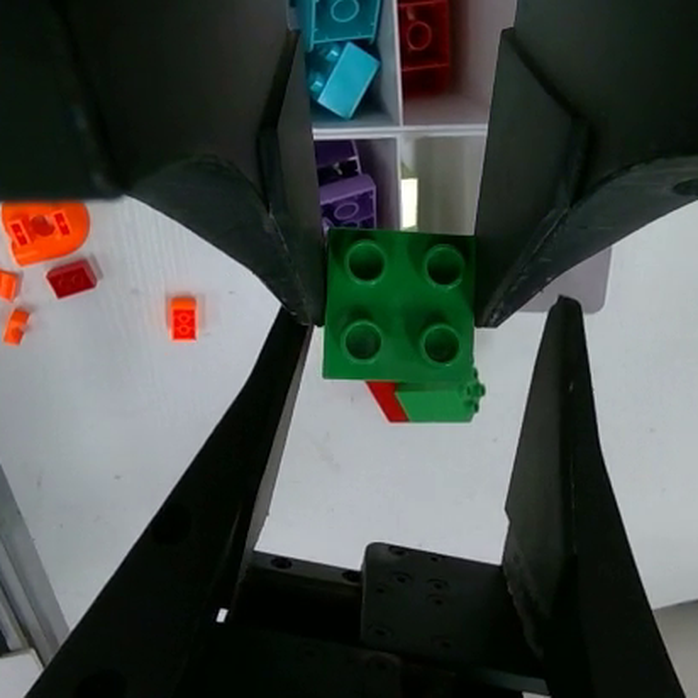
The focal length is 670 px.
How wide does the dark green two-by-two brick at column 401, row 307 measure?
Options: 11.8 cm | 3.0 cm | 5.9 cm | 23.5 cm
3.0 cm
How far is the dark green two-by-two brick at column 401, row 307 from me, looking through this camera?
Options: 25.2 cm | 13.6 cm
13.6 cm
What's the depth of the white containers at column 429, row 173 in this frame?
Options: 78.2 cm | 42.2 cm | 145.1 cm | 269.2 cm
42.2 cm
